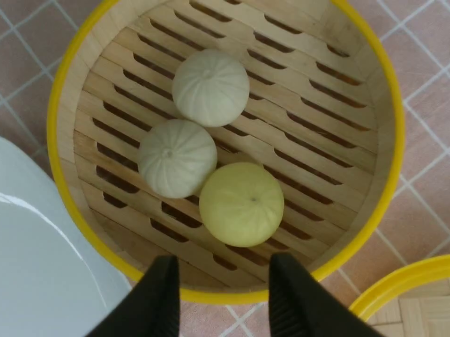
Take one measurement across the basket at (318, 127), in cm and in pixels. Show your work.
Real span ≈ 21.8 cm
Edges: (48, 152), (402, 152)
Span in pixels = 402 − 48 = 354 px
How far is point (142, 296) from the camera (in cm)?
9.1
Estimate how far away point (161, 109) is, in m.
0.310
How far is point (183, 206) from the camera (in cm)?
29.9
